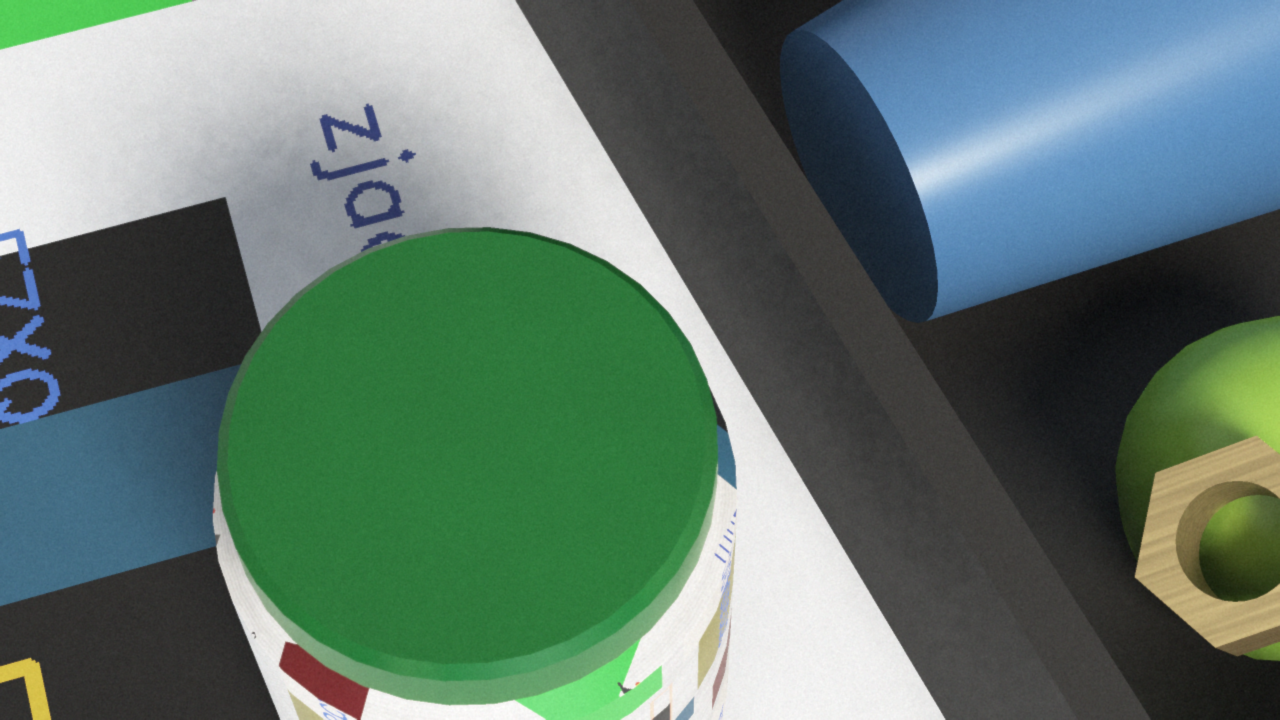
depth at the jar @ 479,492: 404 millimeters
point-to-point distance point 914,327–the jar @ 479,492: 164 millimeters
point 748,673 distance from point 1105,423: 91 millimeters
point 102,221 depth value: 561 millimeters
point 289,695 depth estimate: 425 millimeters
point 210,261 to point 289,695 straight line: 155 millimeters
point 748,673 camera distance: 512 millimeters
point 700,693 camera range: 449 millimeters
